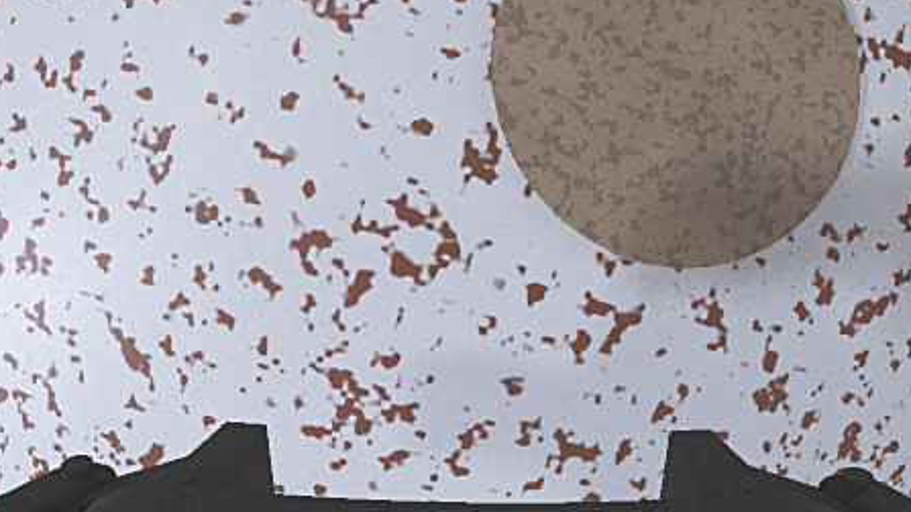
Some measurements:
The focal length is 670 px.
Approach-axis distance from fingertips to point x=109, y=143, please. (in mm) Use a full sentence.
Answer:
Ignoring sideways offset, point x=109, y=143 is ahead of the fingertips along the gripper's axis by 69 mm.
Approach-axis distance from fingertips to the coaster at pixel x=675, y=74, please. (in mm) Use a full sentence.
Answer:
Ignoring sideways offset, the coaster at pixel x=675, y=74 is ahead of the fingertips along the gripper's axis by 68 mm.
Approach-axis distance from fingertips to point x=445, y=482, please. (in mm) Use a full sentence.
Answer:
Ignoring sideways offset, point x=445, y=482 is ahead of the fingertips along the gripper's axis by 69 mm.
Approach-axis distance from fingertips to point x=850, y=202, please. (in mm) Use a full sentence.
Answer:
Ignoring sideways offset, point x=850, y=202 is ahead of the fingertips along the gripper's axis by 73 mm.
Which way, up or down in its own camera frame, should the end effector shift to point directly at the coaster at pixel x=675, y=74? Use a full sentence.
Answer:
To be aimed dead at the coaster at pixel x=675, y=74, I should move in my camera view up.
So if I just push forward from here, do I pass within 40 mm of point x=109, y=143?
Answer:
No
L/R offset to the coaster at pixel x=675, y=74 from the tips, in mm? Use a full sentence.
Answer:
For the fingers to line up with the coaster at pixel x=675, y=74, the hand should shift 49 mm to the right.
